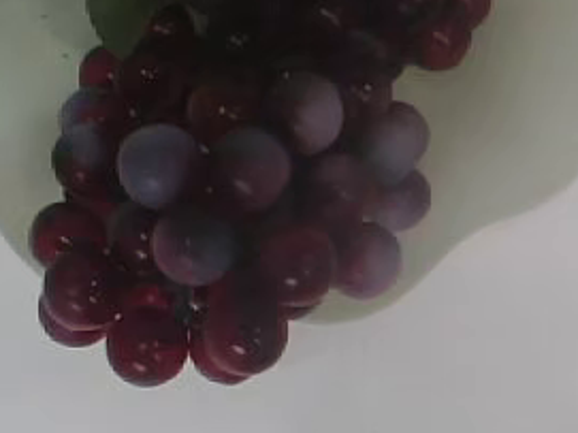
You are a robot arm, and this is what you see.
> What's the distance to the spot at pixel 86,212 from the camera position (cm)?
25.1 cm.
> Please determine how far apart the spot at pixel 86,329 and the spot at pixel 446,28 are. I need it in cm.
12.6 cm.
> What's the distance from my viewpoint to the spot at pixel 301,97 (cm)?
23.3 cm.
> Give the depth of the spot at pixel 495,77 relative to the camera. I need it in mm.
307 mm.
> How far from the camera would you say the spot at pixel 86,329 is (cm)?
23.8 cm.
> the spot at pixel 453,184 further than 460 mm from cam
No.
